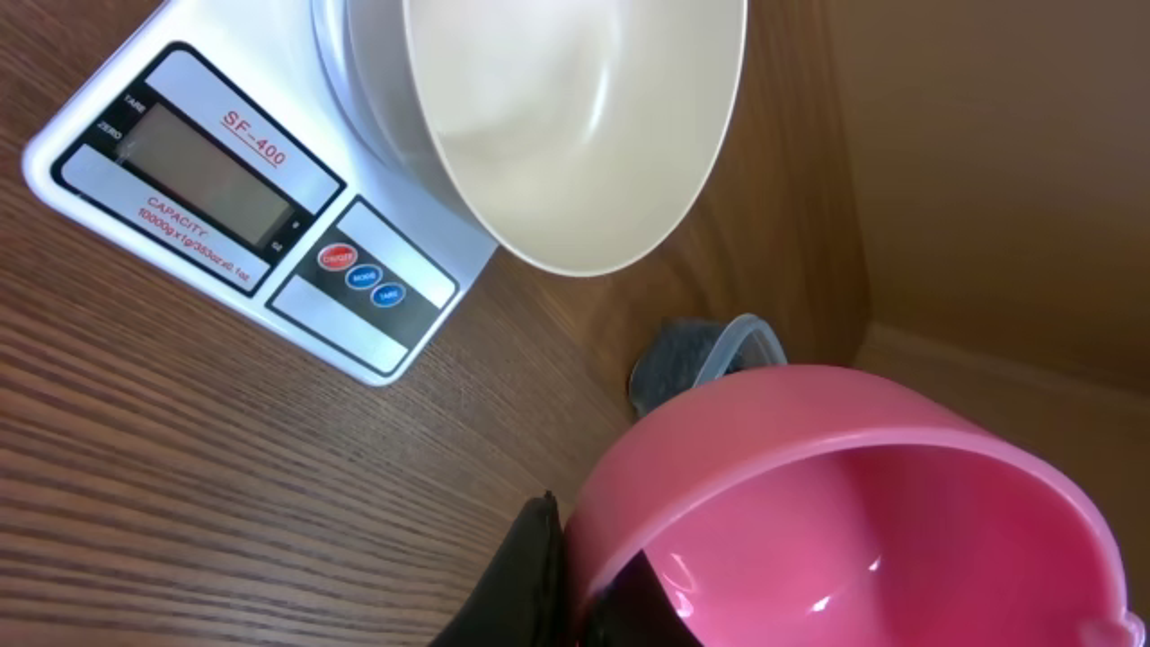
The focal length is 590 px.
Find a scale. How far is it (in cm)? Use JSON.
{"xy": [209, 155], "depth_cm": 18.8}
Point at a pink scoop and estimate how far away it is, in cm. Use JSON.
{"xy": [840, 522], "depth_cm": 10.5}
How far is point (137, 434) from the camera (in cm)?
21.4
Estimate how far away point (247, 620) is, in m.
0.268
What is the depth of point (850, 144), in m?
0.633
